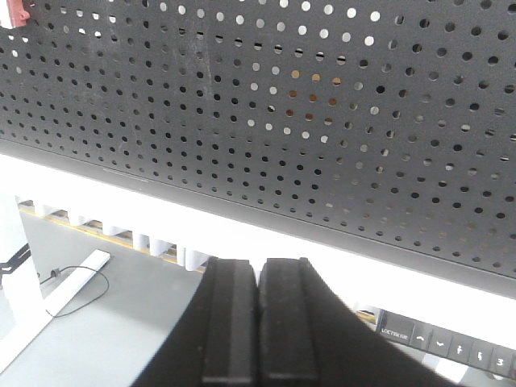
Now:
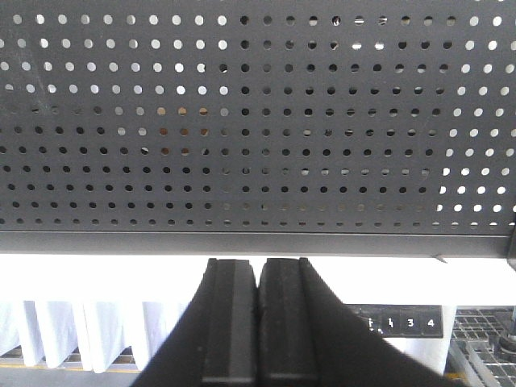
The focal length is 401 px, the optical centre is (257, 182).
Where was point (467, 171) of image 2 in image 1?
out of view
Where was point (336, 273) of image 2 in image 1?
[437, 297]
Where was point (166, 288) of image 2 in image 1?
hidden
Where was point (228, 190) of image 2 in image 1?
[352, 198]
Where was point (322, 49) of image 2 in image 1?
[492, 92]
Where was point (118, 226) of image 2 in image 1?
[247, 202]
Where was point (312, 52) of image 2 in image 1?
[479, 93]
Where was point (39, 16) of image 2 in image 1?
[220, 14]
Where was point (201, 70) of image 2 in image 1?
[357, 89]
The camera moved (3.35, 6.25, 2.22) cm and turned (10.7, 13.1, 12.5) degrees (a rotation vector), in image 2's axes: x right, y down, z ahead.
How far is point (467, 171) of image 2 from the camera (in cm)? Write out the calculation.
In image 1: out of view, so can't triangulate
Depth by eye ≈ 31.9 cm
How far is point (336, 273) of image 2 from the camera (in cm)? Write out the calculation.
In image 1: (437, 297)
Lens distortion: small
Without the rotation = (437, 297) rotated by (-10.7, -13.1, -12.5) degrees = (371, 338)
Disparity in y = 338 − 273 = 65 px
Pixels from centre = 338 − 182 = 156 px
Depth = (focal length × move down − pixels from centre × move ahead) / disparity = (401 × 6.25 − 156 × 2.22) / 65 = (2506.25 − 346.32) / 65 = 2159.93 / 65 = 33.2 cm
